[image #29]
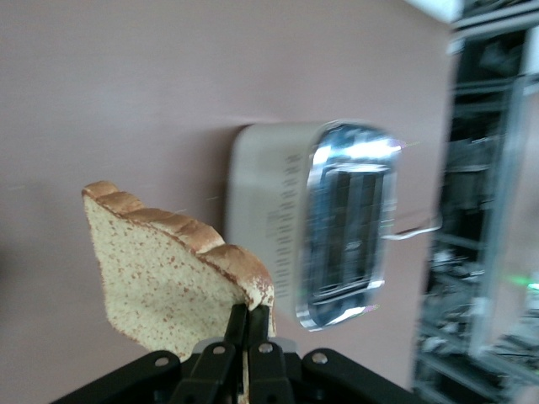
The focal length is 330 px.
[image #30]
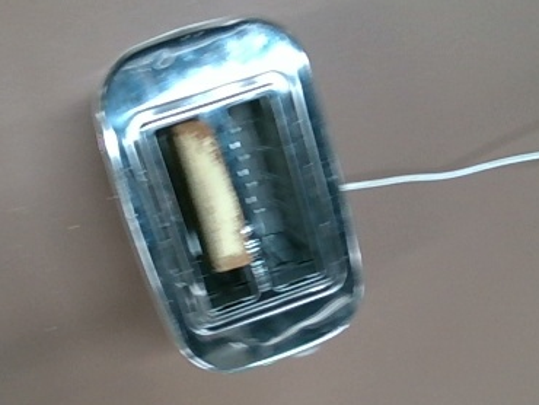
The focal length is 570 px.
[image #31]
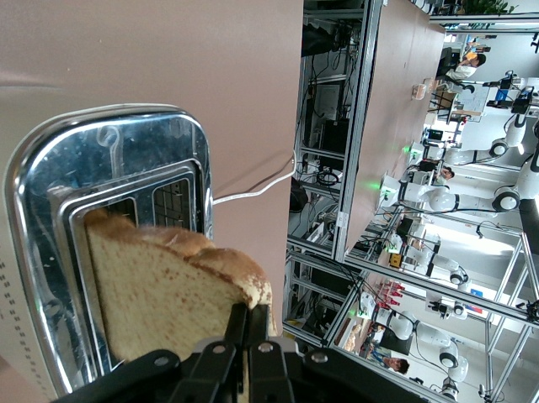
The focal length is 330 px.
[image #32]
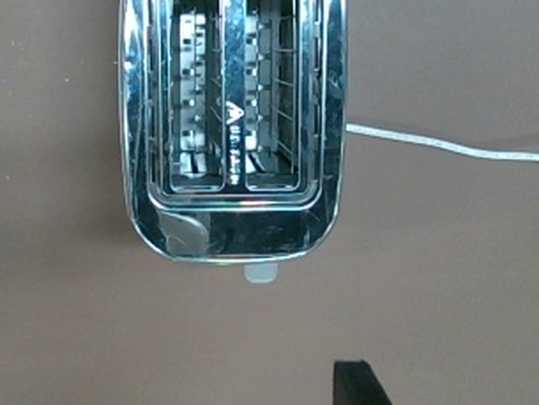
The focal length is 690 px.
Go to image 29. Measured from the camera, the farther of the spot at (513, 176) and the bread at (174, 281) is the spot at (513, 176).
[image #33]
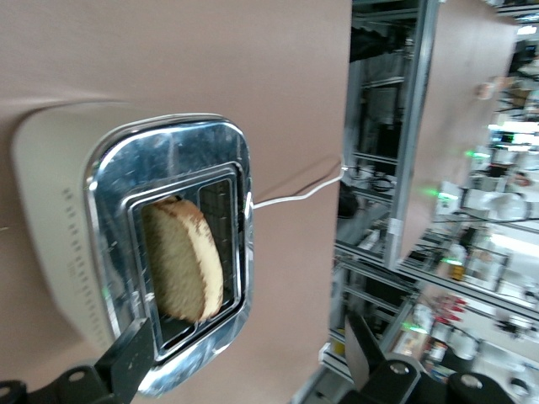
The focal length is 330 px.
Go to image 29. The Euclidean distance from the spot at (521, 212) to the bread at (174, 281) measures 1738 mm.
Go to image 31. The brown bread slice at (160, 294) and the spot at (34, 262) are 71 mm apart.
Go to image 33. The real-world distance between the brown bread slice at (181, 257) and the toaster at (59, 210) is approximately 98 mm.
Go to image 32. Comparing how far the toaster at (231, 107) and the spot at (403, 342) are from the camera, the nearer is the toaster at (231, 107).
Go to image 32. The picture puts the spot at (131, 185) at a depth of 470 mm.
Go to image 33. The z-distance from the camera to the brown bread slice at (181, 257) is 249 mm.
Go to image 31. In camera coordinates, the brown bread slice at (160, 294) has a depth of 182 mm.
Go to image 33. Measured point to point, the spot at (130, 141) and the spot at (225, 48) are 323 mm apart.
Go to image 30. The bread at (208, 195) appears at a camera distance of 380 mm.
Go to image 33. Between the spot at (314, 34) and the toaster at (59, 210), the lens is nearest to the toaster at (59, 210).
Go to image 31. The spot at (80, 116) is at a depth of 181 mm.
